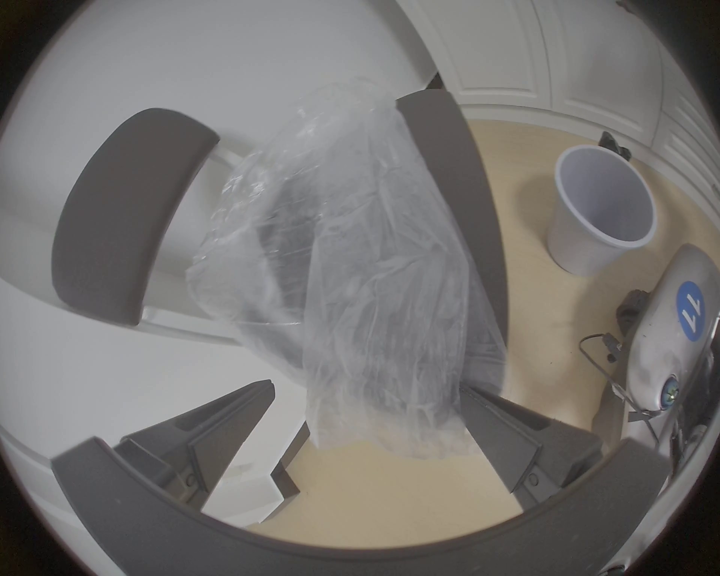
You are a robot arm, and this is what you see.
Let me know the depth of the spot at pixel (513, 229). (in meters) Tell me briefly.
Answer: Looking through the camera, the spot at pixel (513, 229) is about 0.450 m away.
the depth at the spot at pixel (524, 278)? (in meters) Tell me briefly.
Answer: The spot at pixel (524, 278) is at a depth of 0.412 m.
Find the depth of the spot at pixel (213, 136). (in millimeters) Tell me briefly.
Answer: Looking through the camera, the spot at pixel (213, 136) is about 259 mm away.
